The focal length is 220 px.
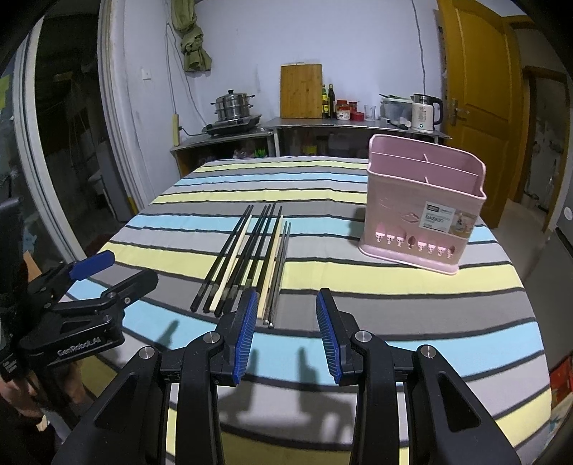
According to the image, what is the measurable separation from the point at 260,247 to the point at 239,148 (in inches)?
49.97

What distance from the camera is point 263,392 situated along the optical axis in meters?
0.149

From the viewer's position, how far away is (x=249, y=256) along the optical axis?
0.289m

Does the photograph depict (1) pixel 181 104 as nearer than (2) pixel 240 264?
No

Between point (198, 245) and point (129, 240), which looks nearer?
point (198, 245)

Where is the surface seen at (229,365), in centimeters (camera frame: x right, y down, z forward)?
(-1.9, 4.4, 6.6)

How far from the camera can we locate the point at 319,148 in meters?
1.506

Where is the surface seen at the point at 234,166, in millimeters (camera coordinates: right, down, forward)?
(-150, -220, 631)

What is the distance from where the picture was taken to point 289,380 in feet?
0.514

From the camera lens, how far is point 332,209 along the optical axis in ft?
1.203

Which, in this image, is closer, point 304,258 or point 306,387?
point 306,387

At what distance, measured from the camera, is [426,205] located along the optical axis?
201 millimetres

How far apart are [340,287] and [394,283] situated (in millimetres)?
65

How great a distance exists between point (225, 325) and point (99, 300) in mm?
98

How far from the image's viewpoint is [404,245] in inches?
9.55

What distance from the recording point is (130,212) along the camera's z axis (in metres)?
1.624

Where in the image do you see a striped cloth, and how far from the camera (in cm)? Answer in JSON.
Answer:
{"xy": [358, 286], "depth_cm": 23.2}

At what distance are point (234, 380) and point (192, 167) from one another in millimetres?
1701
